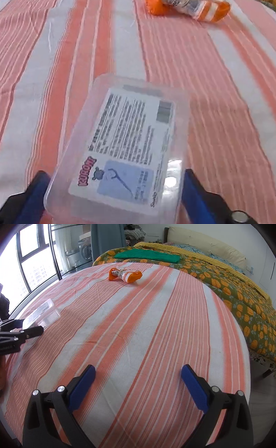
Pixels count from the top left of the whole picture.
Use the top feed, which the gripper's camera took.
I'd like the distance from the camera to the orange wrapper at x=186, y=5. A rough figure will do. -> 25 centimeters
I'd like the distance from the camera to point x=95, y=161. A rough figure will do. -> 10 centimeters
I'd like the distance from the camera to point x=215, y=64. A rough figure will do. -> 21 centimeters
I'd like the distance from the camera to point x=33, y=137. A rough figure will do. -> 13 centimeters
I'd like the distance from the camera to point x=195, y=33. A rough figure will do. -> 24 centimeters
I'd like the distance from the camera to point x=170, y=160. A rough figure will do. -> 10 centimeters
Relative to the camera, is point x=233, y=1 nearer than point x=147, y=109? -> no
